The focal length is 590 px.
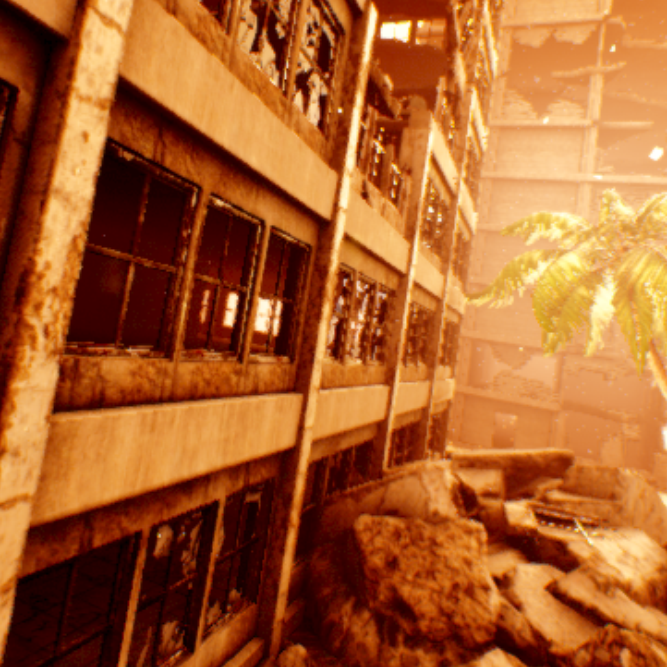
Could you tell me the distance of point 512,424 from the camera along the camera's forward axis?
170 feet

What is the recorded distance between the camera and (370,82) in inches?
376

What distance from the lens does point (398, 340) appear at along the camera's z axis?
1273 centimetres

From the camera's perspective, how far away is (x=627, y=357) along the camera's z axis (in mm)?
33518

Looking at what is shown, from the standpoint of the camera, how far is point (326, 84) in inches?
302

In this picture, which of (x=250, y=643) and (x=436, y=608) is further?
(x=436, y=608)

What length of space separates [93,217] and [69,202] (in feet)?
34.0

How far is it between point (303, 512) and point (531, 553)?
377 centimetres

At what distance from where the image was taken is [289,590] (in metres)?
8.98

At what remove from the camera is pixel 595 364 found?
33.5 m

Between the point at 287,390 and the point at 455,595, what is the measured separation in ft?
11.2

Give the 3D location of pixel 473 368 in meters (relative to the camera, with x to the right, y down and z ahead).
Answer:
(8.76, 1.96, 40.45)

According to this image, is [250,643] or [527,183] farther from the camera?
[527,183]

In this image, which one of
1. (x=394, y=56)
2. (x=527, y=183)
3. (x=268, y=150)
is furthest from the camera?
(x=527, y=183)

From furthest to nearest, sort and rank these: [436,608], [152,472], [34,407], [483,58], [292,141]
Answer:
1. [483,58]
2. [436,608]
3. [292,141]
4. [152,472]
5. [34,407]

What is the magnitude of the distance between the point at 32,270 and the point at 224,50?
9.80 feet

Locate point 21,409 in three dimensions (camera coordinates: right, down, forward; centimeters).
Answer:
(-184, 44, 333)

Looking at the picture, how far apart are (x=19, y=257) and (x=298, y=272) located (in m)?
4.76

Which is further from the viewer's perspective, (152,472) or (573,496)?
(573,496)

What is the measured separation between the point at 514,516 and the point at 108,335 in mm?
9188

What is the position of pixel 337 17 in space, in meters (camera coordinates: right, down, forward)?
(0.04, -4.19, 7.43)

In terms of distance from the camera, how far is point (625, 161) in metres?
39.3

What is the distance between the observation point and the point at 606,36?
35251mm
